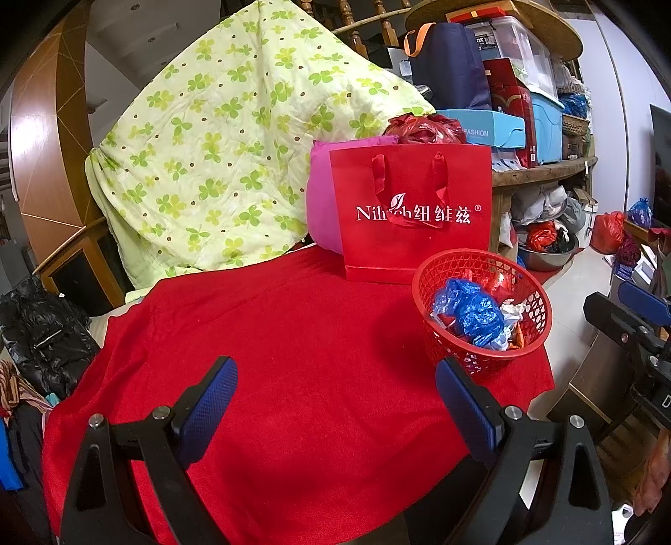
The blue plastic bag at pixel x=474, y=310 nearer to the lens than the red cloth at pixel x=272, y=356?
Yes
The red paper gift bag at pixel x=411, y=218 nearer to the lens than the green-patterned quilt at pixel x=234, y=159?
Yes
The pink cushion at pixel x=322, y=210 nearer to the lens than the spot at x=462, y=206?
No
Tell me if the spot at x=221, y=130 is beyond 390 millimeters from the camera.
Yes
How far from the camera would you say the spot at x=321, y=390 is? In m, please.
0.411 meters
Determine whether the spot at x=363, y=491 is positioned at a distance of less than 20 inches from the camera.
Yes
